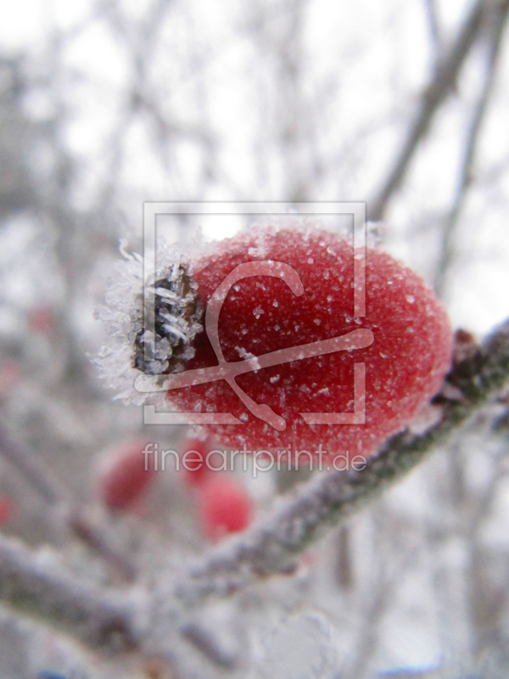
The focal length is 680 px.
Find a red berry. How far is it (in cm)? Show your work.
Position in the image: (310, 321)
Opposite edges: (198, 333), (450, 356)
Apparent size = sqrt((450 - 198)^2 + (356 - 333)^2) = 253 px
Real size ≈ 1.3 cm
Distance from the camera = focal length * real size / apparent size = 680 * 1.3 / 253 = 3.5 cm
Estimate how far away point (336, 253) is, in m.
0.036
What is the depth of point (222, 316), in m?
0.035
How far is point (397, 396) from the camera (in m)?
0.037
